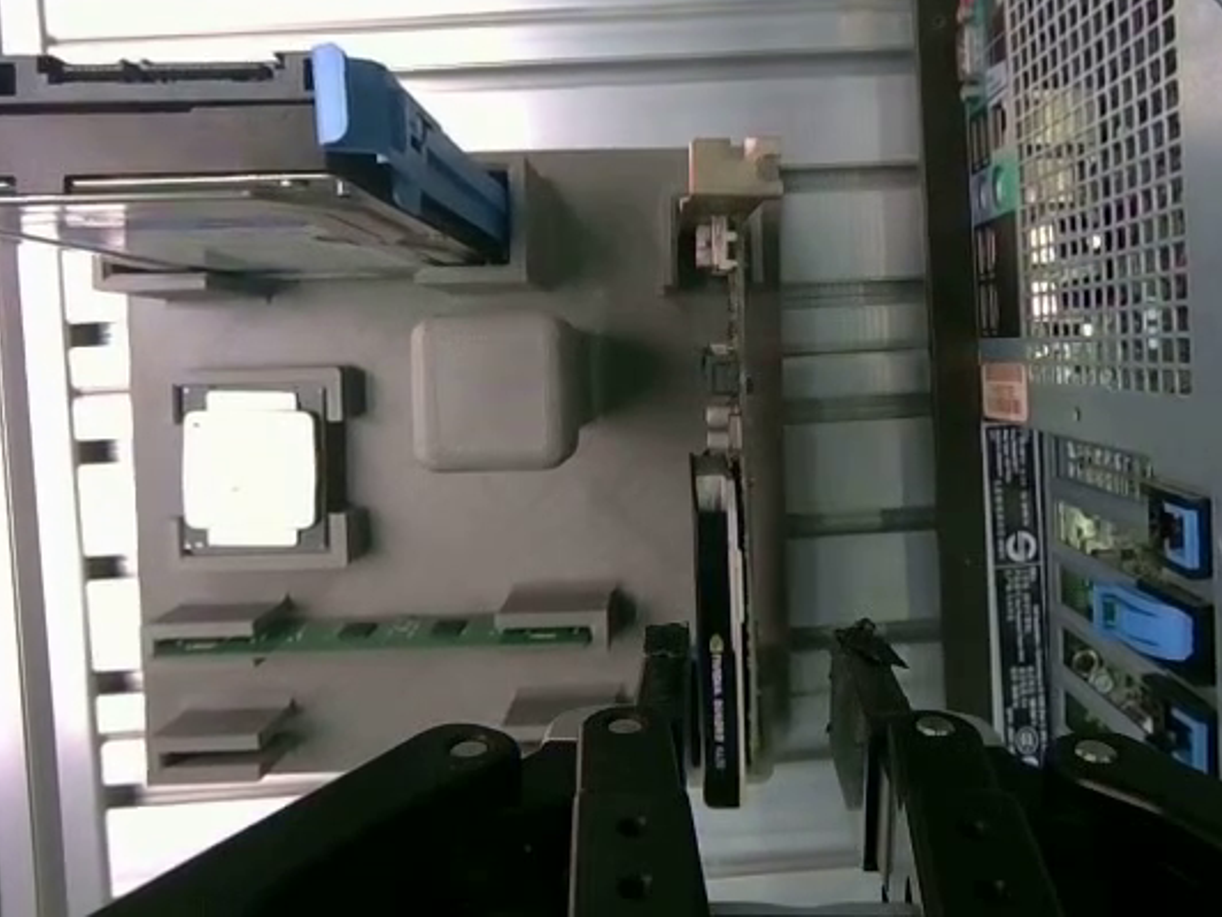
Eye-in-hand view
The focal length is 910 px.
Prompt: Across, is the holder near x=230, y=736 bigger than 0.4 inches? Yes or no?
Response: Yes

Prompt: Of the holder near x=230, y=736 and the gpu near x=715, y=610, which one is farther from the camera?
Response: The holder

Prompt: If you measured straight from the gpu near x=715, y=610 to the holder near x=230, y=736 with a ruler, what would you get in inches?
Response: 6.6 inches

